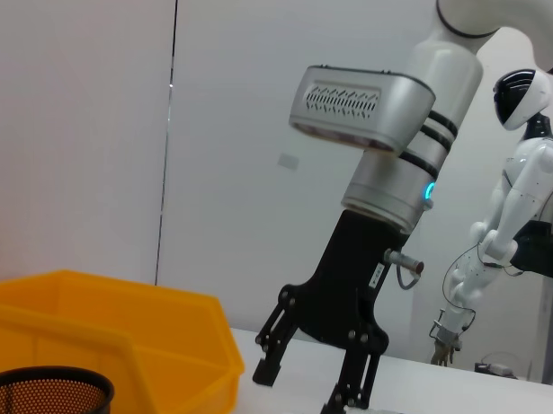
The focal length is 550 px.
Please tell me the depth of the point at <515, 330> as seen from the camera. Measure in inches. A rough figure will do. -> I'd say 92 in.
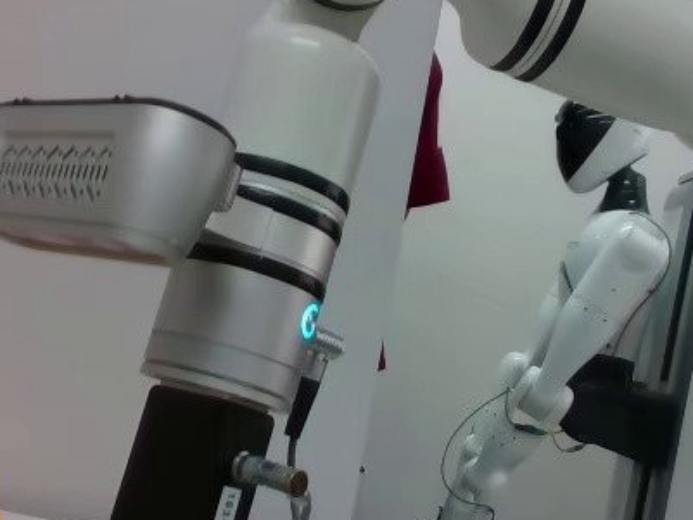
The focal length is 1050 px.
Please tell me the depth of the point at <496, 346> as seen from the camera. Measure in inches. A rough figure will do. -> I'd say 99 in.
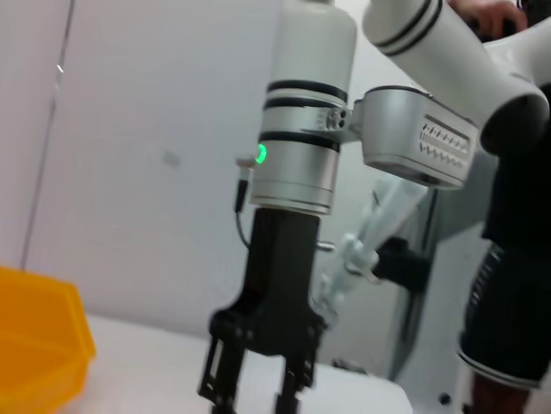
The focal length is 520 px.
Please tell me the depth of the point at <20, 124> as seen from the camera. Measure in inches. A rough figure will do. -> I'd say 30 in.
